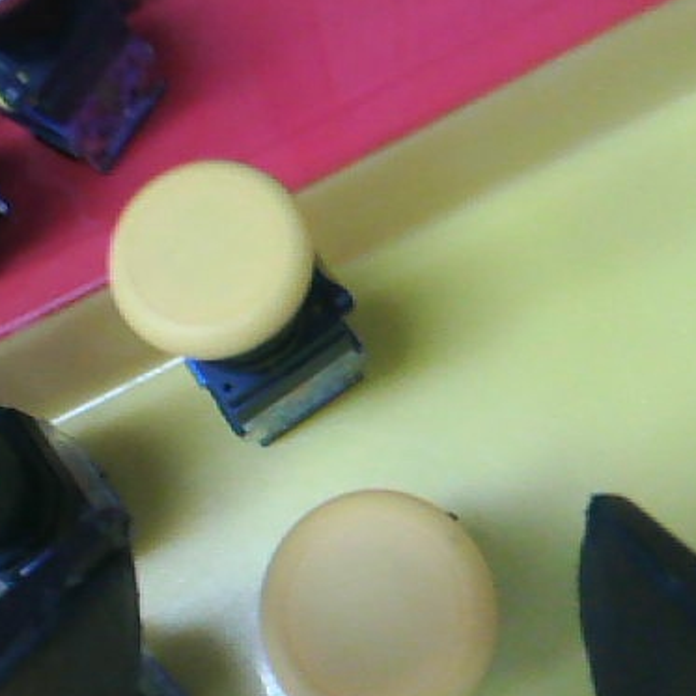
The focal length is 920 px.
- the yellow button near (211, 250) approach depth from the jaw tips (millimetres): 66
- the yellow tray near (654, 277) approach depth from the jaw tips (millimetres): 130
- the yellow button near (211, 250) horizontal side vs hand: left
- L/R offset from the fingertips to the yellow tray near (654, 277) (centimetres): right: 7.4
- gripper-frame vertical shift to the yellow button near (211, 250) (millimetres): up: 23
